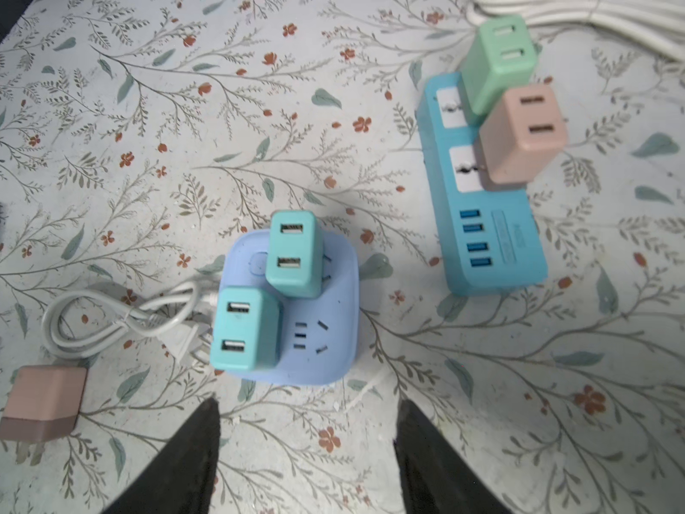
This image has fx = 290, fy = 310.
distance camera to the spot at pixel [349, 36]: 291 mm.
the spot at pixel [60, 431] to the blue power strip at [490, 249] dist: 323 mm.
the blue power strip at [490, 249] camera distance: 195 mm.
distance from camera to the spot at pixel [145, 380]: 209 mm.
the spot at pixel [46, 278] to the spot at pixel [129, 232] straight line: 87 mm.
the spot at pixel [603, 103] depth (from camera): 255 mm.
